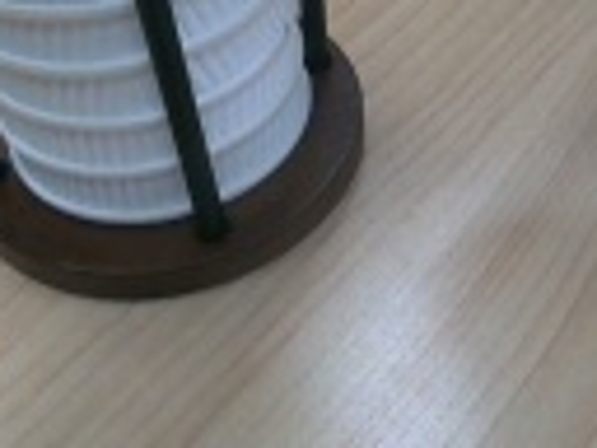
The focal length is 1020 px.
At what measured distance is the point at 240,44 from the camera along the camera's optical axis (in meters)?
0.219

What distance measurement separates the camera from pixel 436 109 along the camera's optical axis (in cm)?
27.5

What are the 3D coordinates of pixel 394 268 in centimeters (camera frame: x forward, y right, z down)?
(23.9, 2.2, 1.0)

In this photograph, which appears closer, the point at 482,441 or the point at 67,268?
the point at 482,441

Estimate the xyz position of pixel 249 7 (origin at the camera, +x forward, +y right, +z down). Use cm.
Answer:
(21.7, -1.0, -4.6)

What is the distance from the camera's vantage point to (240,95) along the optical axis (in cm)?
22.7

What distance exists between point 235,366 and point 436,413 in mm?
45

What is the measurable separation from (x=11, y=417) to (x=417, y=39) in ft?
0.513

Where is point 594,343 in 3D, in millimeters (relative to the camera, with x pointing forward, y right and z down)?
(219, 64, 26)

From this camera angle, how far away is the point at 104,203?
0.777 ft

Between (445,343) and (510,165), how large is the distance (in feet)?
0.190

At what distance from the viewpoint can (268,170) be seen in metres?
0.246

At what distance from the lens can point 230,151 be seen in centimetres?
23.3

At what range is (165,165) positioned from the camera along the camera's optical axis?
0.743ft

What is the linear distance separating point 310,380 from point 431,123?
8.6 cm

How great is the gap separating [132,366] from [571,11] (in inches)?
6.57

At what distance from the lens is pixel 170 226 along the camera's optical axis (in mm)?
239

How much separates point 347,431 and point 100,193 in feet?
0.260

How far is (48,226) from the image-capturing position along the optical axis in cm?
24.4
